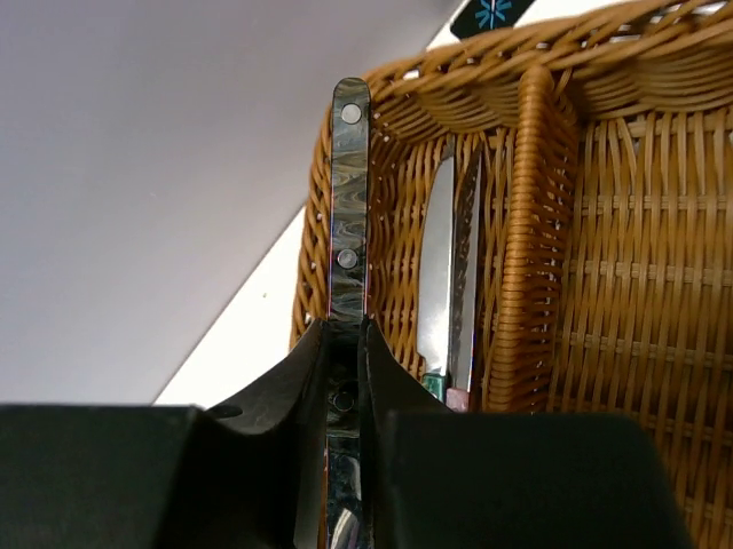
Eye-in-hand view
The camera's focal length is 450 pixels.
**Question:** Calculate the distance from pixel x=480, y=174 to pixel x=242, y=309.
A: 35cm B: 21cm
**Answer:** B

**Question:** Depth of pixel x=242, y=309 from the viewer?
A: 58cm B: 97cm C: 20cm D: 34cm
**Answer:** D

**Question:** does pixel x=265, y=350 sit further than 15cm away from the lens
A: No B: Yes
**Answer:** B

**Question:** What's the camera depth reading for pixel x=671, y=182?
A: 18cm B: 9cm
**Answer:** A

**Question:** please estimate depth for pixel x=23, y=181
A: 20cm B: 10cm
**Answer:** A

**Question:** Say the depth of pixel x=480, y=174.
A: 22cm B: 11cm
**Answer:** A

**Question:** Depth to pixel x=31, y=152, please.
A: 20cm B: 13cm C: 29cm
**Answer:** A

